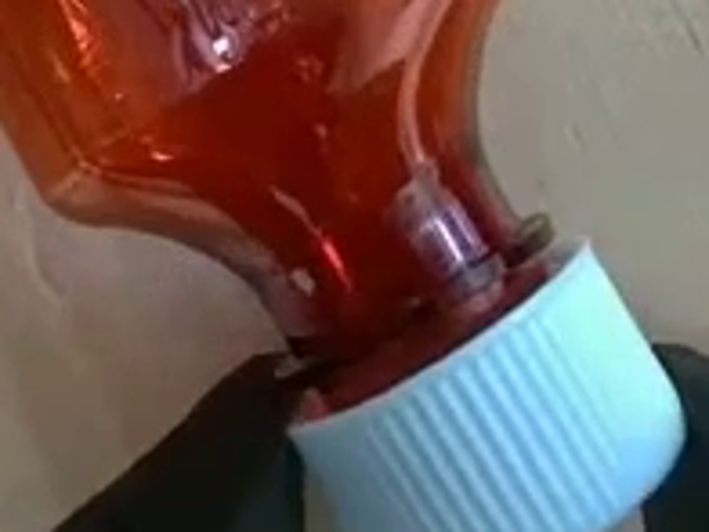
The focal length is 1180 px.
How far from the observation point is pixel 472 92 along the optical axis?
0.315 feet

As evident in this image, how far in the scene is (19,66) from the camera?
8.9 centimetres

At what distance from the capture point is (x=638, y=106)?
0.115 metres

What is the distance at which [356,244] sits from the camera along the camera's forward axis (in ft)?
0.299

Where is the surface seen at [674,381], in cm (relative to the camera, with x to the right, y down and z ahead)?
(2.7, 1.0, 9.8)

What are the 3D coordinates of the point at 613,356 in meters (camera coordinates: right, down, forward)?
(0.020, 0.007, 0.091)

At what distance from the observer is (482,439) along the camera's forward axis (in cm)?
8.8

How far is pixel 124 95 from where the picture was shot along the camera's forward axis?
8.7cm

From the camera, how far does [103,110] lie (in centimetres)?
8.7

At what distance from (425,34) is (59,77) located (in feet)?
0.090

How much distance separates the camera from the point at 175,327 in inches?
4.61

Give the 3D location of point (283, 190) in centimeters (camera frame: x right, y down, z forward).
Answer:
(-0.5, -0.6, 8.9)

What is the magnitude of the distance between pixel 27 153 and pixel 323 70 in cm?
2.4

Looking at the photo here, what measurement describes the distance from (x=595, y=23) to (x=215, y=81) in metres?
0.045

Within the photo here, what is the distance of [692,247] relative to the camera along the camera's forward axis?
0.115 meters
